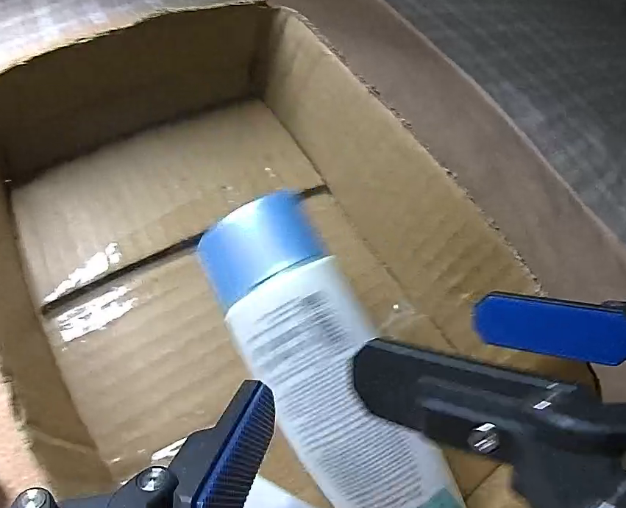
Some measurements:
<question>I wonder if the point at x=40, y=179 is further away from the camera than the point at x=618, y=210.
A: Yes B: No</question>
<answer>B</answer>
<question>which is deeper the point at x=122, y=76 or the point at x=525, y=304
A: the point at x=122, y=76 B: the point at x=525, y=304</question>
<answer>A</answer>
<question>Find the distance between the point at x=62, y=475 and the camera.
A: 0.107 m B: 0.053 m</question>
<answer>A</answer>
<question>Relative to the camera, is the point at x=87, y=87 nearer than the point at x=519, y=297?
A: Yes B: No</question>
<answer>B</answer>
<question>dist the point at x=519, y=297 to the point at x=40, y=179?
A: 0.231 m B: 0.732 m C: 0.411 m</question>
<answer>A</answer>
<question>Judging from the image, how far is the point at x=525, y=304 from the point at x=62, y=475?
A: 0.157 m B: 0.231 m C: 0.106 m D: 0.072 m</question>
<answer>A</answer>
